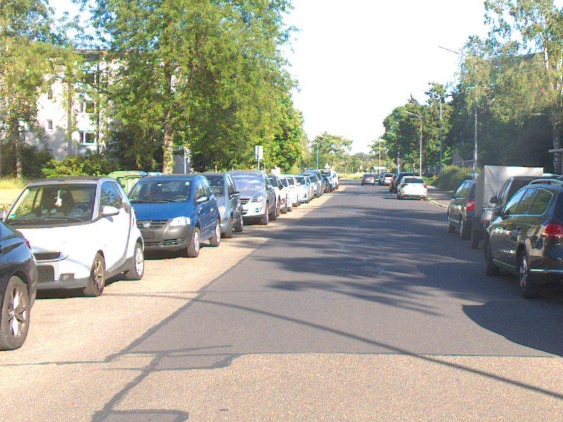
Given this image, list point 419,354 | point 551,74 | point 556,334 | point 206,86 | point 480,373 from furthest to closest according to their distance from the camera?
point 206,86
point 551,74
point 556,334
point 419,354
point 480,373

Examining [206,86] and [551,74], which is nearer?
[551,74]

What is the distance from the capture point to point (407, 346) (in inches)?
324

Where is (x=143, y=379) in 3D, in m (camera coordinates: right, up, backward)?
(-1.05, -1.23, -7.24)

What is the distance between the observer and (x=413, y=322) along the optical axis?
950cm

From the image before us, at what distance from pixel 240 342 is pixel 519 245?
5.38 metres

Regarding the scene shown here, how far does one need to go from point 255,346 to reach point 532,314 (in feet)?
11.6

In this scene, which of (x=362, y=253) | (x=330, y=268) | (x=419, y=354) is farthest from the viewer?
(x=362, y=253)

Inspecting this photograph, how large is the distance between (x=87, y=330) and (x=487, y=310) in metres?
4.39

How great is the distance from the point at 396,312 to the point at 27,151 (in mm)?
67713

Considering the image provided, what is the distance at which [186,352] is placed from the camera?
27.3ft

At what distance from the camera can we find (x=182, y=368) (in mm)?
7657

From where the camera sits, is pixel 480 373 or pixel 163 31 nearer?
pixel 480 373

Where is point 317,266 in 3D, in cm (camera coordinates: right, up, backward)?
(60, -87, -1524)

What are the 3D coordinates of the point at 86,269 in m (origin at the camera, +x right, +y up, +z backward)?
(-2.52, -0.71, -12.27)

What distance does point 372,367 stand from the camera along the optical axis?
751cm

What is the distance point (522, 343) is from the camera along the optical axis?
8.40 m

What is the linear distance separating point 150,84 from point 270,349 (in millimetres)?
54872

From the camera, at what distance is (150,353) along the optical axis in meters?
8.30

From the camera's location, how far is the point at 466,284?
510 inches

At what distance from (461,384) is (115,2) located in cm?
5027

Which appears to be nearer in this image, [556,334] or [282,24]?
[556,334]

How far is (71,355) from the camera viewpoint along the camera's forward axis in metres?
8.28
